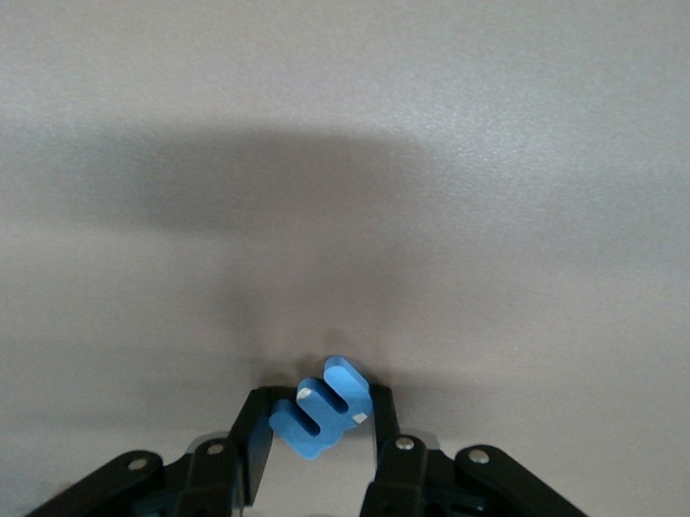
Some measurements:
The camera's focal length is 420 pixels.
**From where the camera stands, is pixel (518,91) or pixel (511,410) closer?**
pixel (518,91)

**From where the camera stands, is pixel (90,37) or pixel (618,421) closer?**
pixel (90,37)

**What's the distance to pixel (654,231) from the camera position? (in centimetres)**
13.7 centimeters

